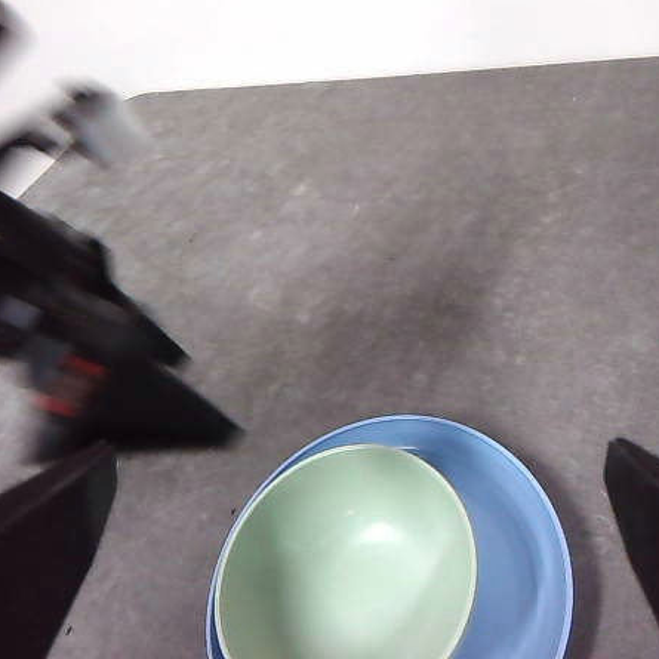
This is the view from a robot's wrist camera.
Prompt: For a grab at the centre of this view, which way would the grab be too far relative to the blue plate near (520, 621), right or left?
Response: left

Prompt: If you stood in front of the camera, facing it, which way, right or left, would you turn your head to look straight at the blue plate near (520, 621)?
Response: left

